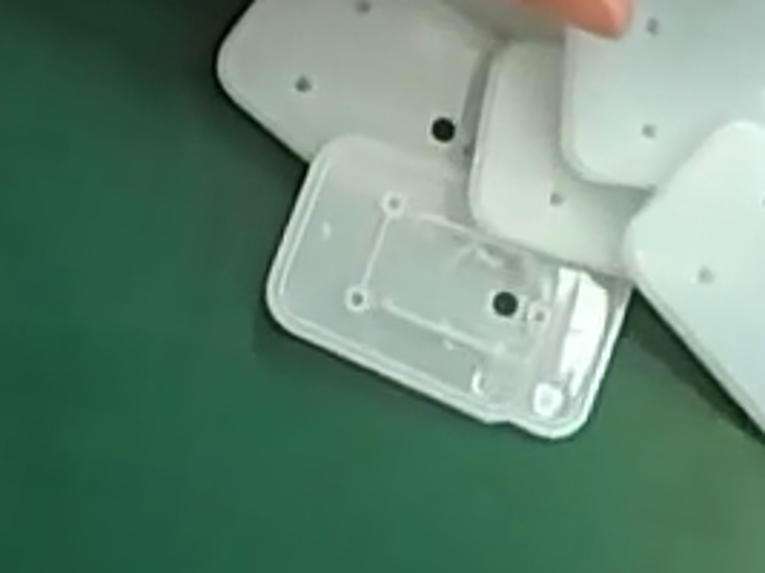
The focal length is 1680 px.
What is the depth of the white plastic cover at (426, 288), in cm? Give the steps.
Endpoints: (291, 212), (612, 358)
True size ≈ 7.2 cm
Size in the image = √((612 − 291)² + (358 − 212)²) = 353 px
Distance = focal length × true size ÷ size in the image = 1680 × 7.2 ÷ 353 = 34.3 cm
